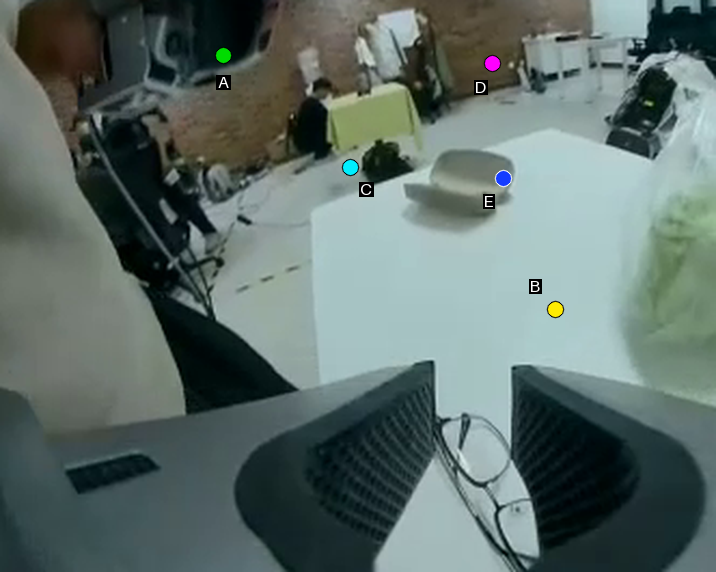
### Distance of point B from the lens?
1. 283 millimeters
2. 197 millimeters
1. 283 millimeters

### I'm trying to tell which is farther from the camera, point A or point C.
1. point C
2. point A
1. point C

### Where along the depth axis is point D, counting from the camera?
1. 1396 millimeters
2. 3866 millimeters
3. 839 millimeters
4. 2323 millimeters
2. 3866 millimeters

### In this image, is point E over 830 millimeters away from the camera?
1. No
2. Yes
1. No

